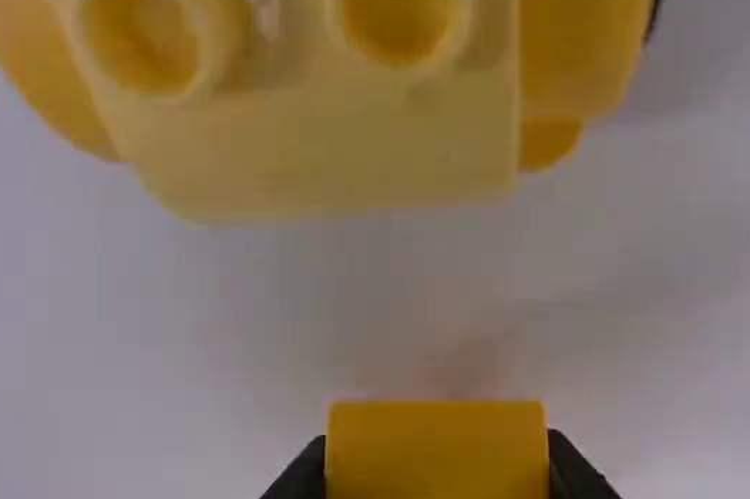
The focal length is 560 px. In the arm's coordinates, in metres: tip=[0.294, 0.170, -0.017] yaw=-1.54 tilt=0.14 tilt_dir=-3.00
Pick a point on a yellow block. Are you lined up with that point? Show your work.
Yellow block: at (437, 459)
Where the gripper would land: (441, 463)
Gap right in the picture ≈ -0.001 m
Gap up in the picture ≈ 0.015 m
Picture right, in the arm's axes = (cos(yaw), sin(yaw)) = (cos(-1.54), sin(-1.54)) = (0.031, -1.000)
Picture up, in the arm's axes = (-sin(yaw), cos(yaw)) = (1.000, 0.031)
Move = gap right × picture right + gap up × picture up = -0.001 × (0.031, -1.000) + 0.015 × (1.000, 0.031) = (0.015, 0.001) m
Target = tip + move = (0.294, 0.170) + (0.015, 0.001) = (0.309, 0.171) m
Length of the move = √(0.015² + 0.001²) = 0.015 m
Lined up (within 0.02 m)? 0.015 < 0.02, so yes
